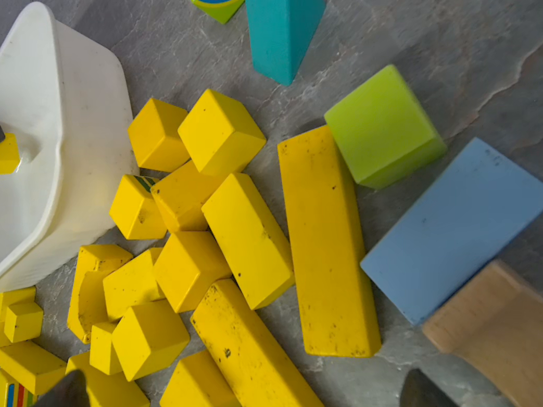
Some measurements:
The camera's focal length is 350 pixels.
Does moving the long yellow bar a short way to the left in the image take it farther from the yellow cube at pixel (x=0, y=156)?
No.
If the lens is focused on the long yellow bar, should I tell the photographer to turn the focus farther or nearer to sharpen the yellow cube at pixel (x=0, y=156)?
Farther.
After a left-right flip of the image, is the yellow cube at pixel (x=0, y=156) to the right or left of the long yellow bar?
Right.
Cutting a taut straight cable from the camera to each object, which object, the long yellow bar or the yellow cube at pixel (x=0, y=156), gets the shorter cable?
The long yellow bar.
